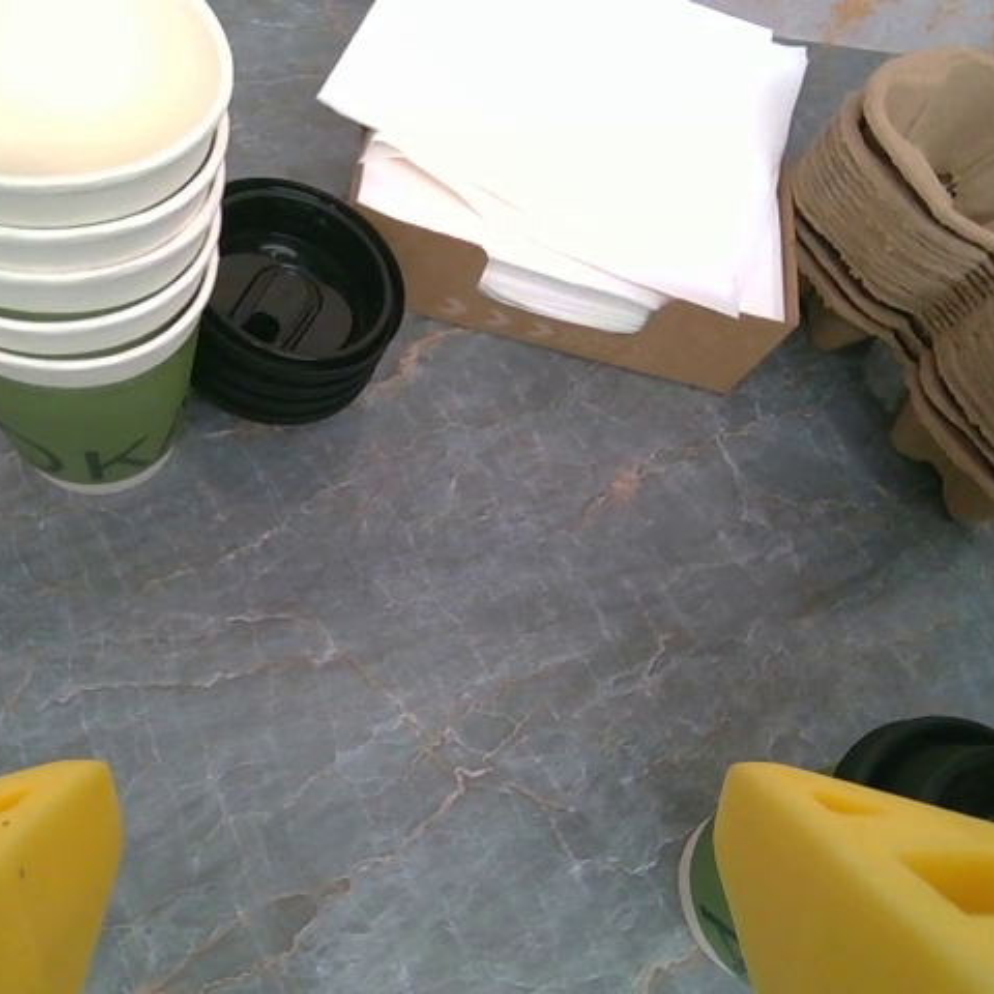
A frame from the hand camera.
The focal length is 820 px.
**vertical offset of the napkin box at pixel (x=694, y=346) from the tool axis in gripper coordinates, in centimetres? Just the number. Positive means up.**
-2.9

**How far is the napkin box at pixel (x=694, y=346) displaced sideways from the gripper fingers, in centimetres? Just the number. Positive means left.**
-12.9

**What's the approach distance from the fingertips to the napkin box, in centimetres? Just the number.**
30.6

